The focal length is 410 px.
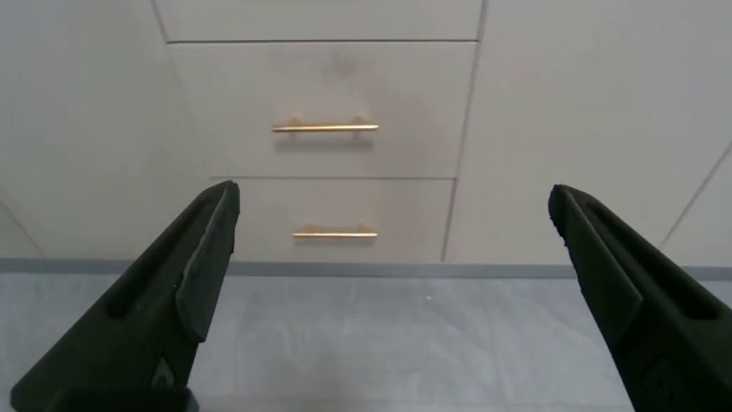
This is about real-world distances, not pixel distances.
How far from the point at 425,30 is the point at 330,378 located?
0.578 metres

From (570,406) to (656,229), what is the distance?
0.383 m

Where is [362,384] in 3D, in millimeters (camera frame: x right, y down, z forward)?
(-6, 309, 711)

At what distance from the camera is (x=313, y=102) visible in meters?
0.605

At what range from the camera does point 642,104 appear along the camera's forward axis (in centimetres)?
59.7

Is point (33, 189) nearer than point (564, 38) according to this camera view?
No

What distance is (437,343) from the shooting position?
76.3 cm

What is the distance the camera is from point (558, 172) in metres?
0.688

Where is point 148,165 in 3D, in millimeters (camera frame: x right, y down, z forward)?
(-369, -70, 698)

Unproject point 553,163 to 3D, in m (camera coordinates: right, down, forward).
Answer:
(0.308, -0.070, 0.675)

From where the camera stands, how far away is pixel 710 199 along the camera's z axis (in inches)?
29.11

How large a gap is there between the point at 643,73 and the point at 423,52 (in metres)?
0.307

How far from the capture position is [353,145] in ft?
2.153

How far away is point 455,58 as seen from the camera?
55.0 cm

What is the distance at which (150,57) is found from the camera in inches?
22.11

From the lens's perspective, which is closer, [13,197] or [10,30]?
[10,30]

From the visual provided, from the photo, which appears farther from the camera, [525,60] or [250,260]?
[250,260]

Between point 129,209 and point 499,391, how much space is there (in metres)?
0.743

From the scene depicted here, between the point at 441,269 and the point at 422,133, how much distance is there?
1.212ft

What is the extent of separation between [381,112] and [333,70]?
0.308 ft

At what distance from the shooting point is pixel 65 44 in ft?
1.810
